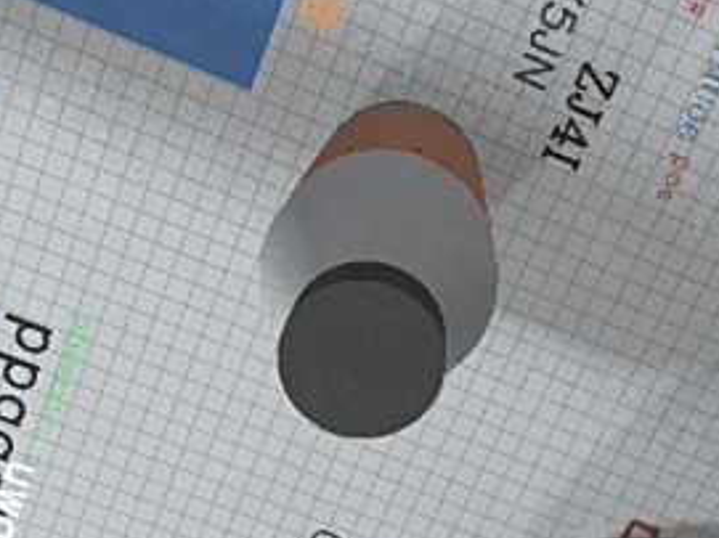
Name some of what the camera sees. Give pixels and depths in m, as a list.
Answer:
- bottle (370, 308): 0.186 m

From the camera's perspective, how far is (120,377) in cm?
37.5

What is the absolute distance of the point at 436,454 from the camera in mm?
374

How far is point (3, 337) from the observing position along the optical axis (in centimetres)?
37.4

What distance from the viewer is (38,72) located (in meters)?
0.35

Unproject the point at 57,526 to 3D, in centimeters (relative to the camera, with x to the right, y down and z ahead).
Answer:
(-10.8, 9.3, 39.2)

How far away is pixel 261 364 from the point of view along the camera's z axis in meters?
0.37

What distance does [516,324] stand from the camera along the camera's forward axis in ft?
1.18

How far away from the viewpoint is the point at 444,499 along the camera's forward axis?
378 mm

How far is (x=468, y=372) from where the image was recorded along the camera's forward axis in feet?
1.20
